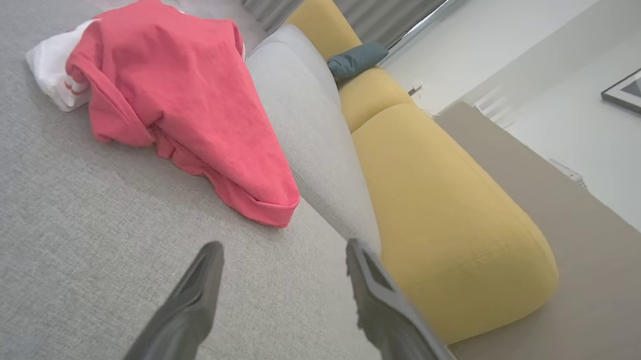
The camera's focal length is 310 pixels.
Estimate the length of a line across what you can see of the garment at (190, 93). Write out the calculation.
True size: about 17.7 cm
Edge pixels: (82, 37), (276, 138)
Apparent size = sqrt((276 - 82)^2 + (138 - 37)^2) = 219 px
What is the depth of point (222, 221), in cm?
28.1
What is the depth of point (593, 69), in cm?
153.5
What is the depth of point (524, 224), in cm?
70.9
